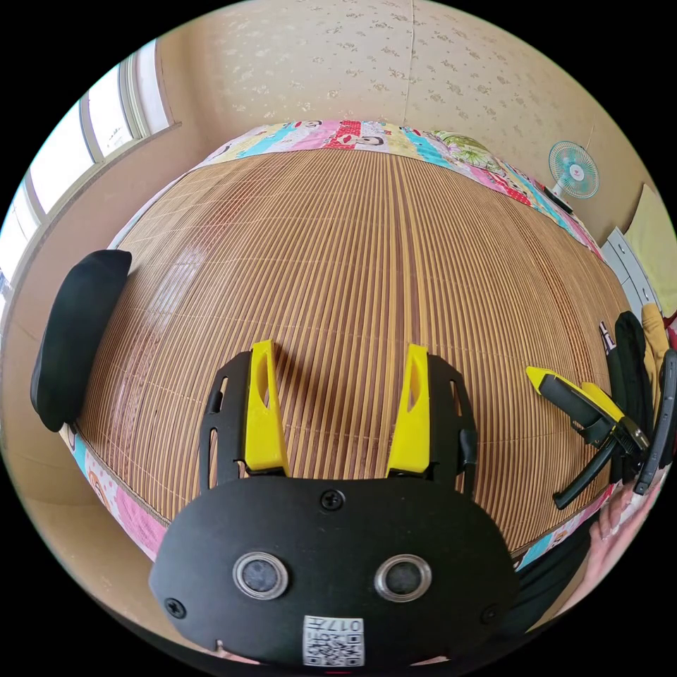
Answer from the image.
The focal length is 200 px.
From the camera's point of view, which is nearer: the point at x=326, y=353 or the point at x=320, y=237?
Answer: the point at x=326, y=353
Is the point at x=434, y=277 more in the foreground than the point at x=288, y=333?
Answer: no
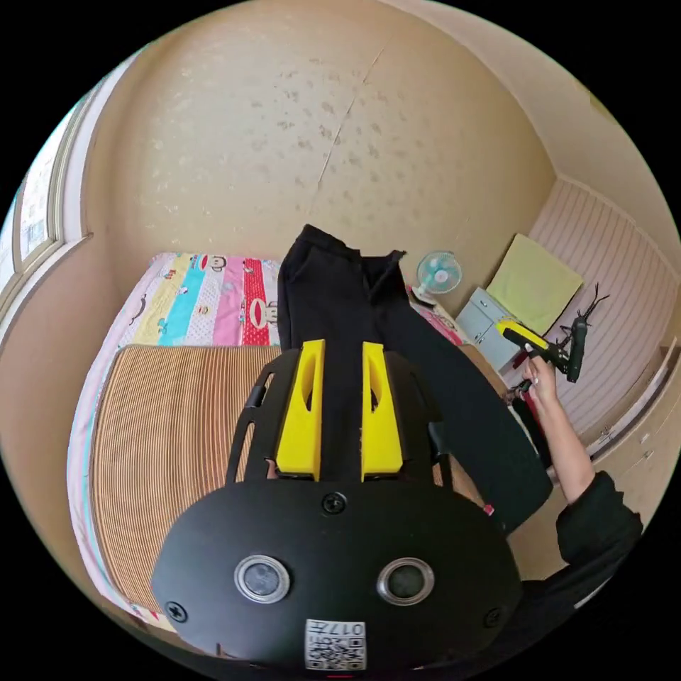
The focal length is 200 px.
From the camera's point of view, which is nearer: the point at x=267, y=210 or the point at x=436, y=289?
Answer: the point at x=267, y=210
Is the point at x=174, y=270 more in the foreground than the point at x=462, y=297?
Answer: yes
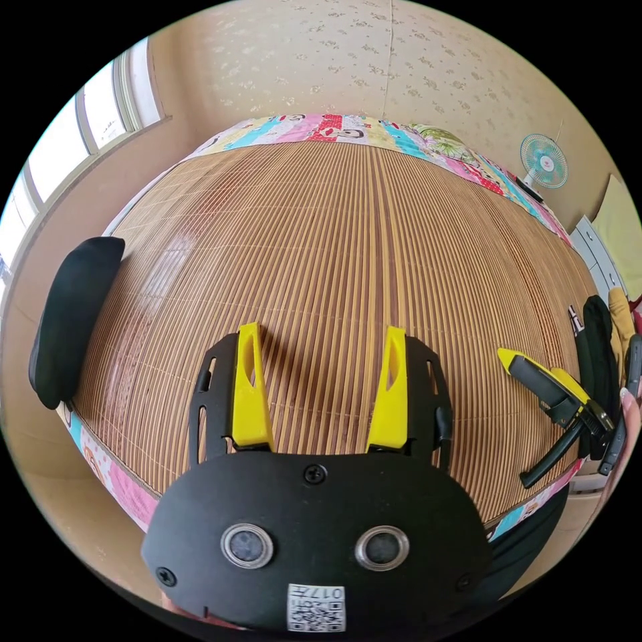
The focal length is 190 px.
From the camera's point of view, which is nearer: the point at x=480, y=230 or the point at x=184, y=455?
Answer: the point at x=184, y=455
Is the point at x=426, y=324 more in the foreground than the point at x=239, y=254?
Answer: yes
